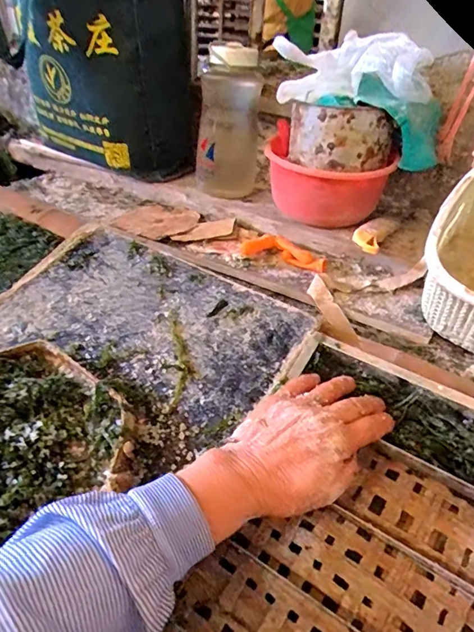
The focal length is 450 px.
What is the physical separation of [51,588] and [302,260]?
0.46 meters

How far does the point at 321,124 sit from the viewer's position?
547 mm

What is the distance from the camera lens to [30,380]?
1.385 ft

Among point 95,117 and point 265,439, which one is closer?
point 265,439

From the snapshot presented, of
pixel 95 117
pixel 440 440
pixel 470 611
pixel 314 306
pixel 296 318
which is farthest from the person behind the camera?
pixel 95 117

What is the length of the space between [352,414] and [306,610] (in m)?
0.14

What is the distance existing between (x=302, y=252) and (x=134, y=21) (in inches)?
15.46

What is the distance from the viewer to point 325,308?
1.724 feet

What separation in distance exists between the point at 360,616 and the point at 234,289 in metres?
0.31

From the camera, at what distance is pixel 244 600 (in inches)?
12.88

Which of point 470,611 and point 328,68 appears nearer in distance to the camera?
point 470,611

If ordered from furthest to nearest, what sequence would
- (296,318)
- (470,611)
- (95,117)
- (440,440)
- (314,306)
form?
1. (95,117)
2. (314,306)
3. (296,318)
4. (440,440)
5. (470,611)

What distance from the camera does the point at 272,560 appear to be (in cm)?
34.2

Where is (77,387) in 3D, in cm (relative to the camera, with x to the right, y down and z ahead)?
(-15.3, 6.9, 43.1)

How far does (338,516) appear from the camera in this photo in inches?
13.91

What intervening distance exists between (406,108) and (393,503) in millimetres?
443

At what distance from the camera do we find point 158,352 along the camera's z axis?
45.4cm

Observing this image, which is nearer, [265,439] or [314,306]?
[265,439]

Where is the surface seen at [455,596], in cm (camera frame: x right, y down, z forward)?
(15.3, 19.7, 31.4)

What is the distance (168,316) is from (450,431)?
0.29m

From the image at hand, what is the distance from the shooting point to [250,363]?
1.416 ft

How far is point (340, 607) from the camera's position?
316 mm

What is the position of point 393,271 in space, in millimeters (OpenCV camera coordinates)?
(203, -58, 580)
